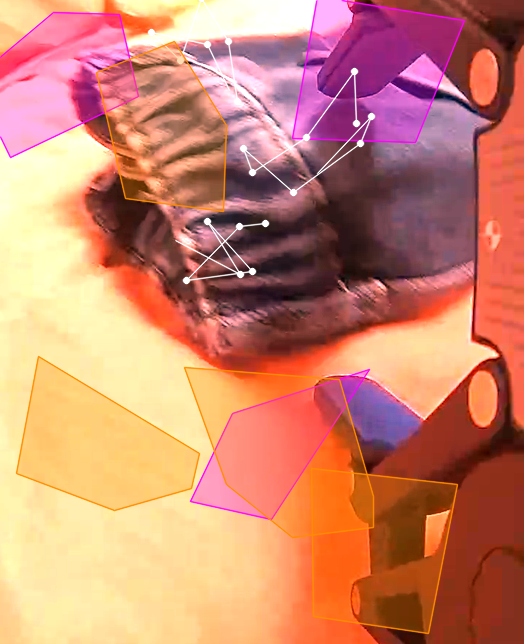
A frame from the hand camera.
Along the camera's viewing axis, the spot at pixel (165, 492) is 5 inches out.
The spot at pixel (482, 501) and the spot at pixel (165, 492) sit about 3 inches from each other.
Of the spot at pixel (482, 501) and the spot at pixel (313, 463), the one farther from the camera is the spot at pixel (313, 463).
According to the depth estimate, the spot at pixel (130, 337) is 7 inches from the camera.
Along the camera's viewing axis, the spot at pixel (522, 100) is 2 inches out.
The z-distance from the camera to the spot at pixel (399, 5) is 3 inches.
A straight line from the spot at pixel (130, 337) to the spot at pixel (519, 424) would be 5 inches long.
